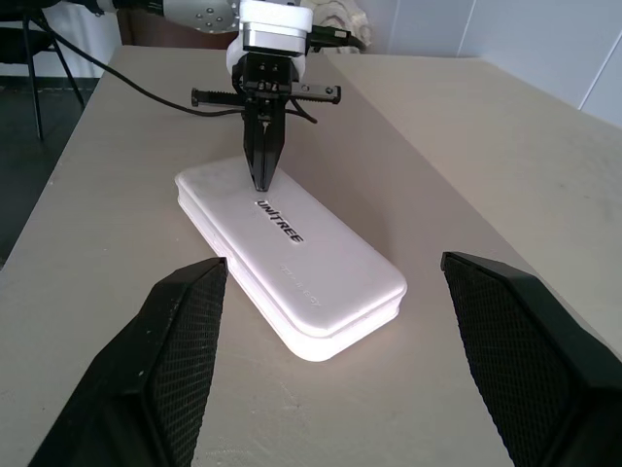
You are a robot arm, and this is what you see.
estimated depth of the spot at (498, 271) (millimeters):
78
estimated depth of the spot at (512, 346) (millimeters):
70
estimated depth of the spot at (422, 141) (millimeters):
468
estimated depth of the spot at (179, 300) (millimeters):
72
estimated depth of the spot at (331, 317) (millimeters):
220
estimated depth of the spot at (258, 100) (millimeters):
300
